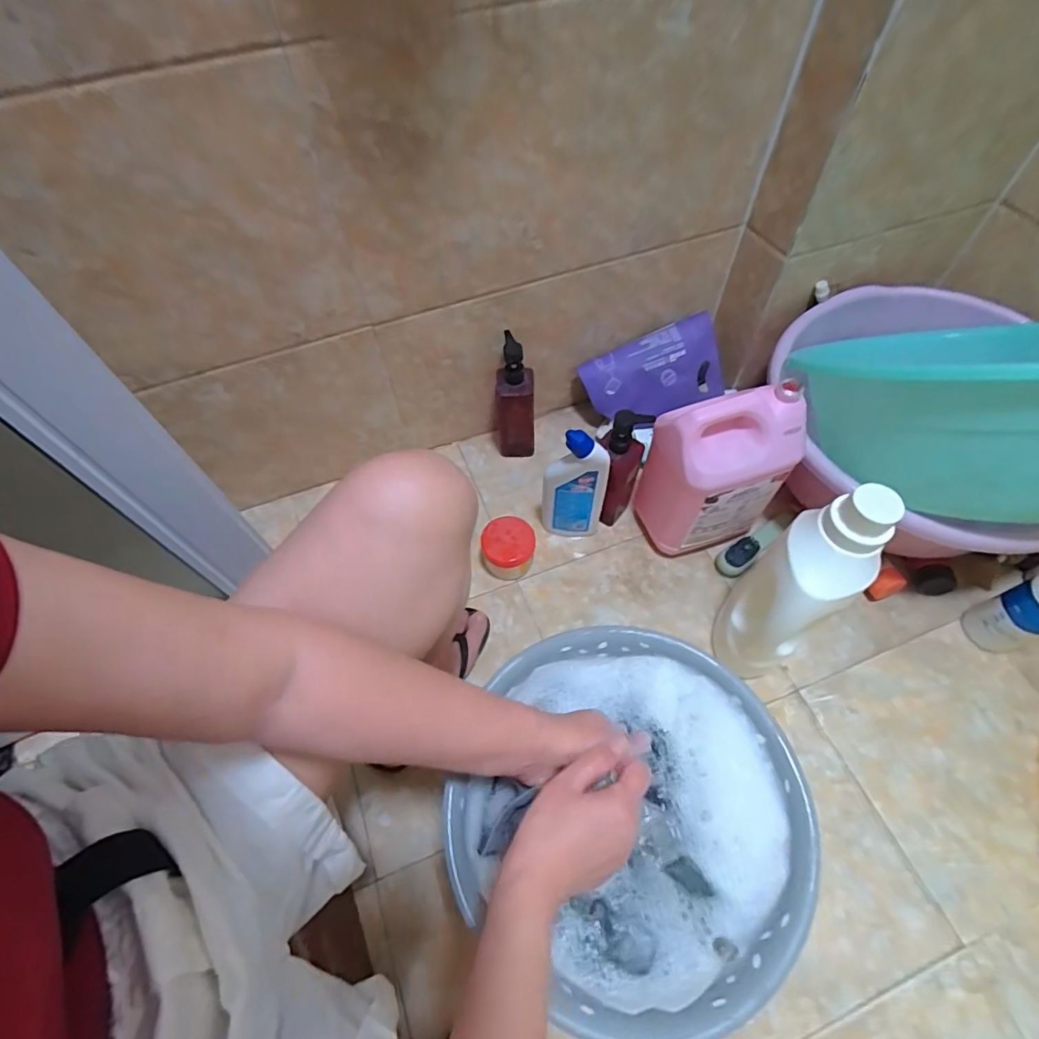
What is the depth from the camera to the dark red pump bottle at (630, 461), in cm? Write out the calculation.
Edge pixels: (631, 410), (600, 523)
Actual size across the view ≈ 15.3 cm
Apparent size = √((631 - 600)² + (523 - 410)²) = 117 px
Focal length ≈ 530 px
Depth = focal length · actual size / apparent size = 530 · 15.3 / 117 = 69.3 cm
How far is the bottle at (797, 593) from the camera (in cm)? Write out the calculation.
Edge pixels: (892, 489), (720, 662)
Actual size across the view ≈ 26.5 cm
Apparent size = √((892 - 720)² + (662 - 489)²) = 244 px
Depth = focal length · actual size / apparent size = 530 · 26.5 / 244 = 57.6 cm
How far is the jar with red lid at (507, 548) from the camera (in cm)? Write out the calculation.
Edge pixels: (508, 515), (508, 580)
Actual size across the view ≈ 8.7 cm
Apparent size = 580 - 515 = 65 px
Depth = focal length · actual size / apparent size = 530 · 8.7 / 65 = 70.9 cm
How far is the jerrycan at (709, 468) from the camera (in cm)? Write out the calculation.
Edge pixels: (795, 382), (658, 551)
Actual size across the view ≈ 27.1 cm
Apparent size = √((795 - 658)² + (551 - 382)²) = 218 px
Depth = focal length · actual size / apparent size = 530 · 27.1 / 218 = 65.9 cm
